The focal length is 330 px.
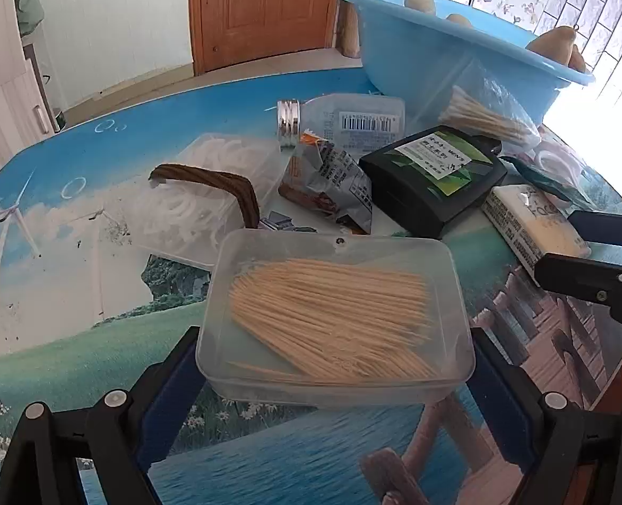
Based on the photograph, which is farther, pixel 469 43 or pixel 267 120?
pixel 267 120

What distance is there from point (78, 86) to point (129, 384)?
1.575 metres

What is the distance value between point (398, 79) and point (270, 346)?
8.71 inches

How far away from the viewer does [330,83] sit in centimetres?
27.7

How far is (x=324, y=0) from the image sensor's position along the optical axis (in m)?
1.447

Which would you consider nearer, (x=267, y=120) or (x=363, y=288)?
(x=363, y=288)

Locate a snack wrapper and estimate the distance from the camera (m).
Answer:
(332, 183), 0.144 m

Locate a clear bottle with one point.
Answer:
(348, 122)

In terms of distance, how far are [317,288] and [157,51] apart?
1.613 meters

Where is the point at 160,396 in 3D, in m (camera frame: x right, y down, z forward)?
(-0.040, 0.037, 0.072)

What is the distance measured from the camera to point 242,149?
16.9cm

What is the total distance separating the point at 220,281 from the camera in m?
0.107

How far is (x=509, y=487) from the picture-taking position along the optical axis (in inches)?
3.44

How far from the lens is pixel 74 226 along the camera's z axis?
15.8 cm

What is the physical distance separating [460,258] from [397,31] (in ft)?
0.528

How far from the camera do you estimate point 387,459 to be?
100 mm

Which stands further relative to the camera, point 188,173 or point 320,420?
point 188,173

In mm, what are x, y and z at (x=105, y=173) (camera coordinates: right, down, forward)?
(-142, -52, 187)

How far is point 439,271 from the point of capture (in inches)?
4.12
